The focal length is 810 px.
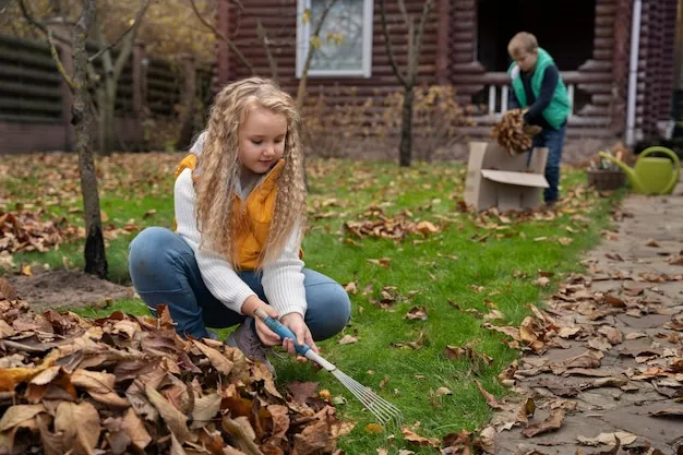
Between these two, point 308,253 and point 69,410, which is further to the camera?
point 308,253

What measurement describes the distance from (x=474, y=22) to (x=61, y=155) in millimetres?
7035

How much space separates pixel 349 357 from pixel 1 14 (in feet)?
9.95

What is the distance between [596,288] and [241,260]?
7.51ft

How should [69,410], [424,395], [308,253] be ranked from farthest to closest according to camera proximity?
1. [308,253]
2. [424,395]
3. [69,410]

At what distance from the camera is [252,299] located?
106 inches

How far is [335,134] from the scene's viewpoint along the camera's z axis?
13102 mm

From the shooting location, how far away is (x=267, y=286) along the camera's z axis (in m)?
2.82

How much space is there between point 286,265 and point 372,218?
3.42 meters

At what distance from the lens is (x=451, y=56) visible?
13367 millimetres

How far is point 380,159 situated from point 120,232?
7.88m

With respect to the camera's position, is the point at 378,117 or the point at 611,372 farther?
the point at 378,117

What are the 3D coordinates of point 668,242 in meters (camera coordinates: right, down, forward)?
(2.36, 0.11, 5.83)

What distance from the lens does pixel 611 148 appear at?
12.1m

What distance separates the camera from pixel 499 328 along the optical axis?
348cm

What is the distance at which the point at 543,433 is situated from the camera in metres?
2.48

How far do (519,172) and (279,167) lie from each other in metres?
4.33

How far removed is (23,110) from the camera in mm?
12961

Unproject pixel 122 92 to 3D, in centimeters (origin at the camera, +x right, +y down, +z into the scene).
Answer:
(-437, -270, 1609)

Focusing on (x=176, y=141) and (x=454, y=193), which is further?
(x=176, y=141)

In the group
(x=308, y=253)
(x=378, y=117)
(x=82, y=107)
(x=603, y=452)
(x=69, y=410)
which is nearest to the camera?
(x=69, y=410)

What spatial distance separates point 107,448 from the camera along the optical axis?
184cm

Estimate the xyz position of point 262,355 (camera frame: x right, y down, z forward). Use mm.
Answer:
(-286, 462, 2916)
